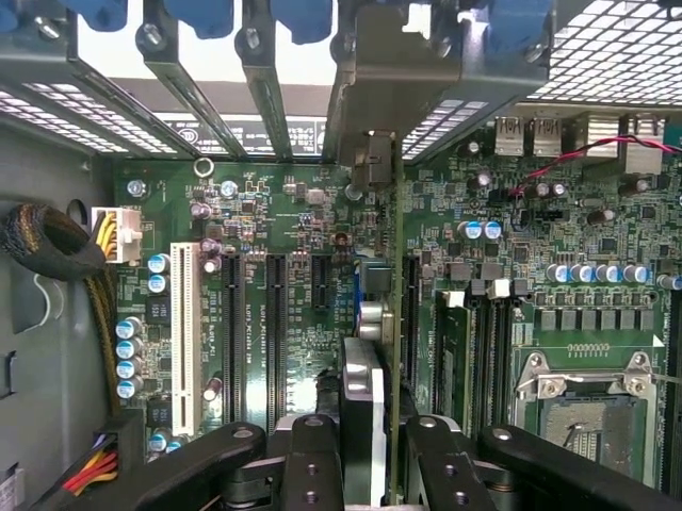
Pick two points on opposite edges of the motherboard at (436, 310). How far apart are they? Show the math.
Real size ~ 27.4 cm
Endpoints: (118, 293), (670, 323)
Size in pixels = sqrt((670 - 118)**2 + (323 - 293)**2) = 553 px
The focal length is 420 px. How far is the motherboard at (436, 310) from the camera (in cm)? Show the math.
Depth = focal length * real size / size in pixels = 420 * 27.4 / 553 = 20.8 cm
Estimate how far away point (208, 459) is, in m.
0.088
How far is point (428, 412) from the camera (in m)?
0.204
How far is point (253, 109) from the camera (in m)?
0.122
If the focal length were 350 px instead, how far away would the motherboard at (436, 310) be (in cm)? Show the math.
Depth = focal length * real size / size in pixels = 350 * 27.4 / 553 = 17.3 cm
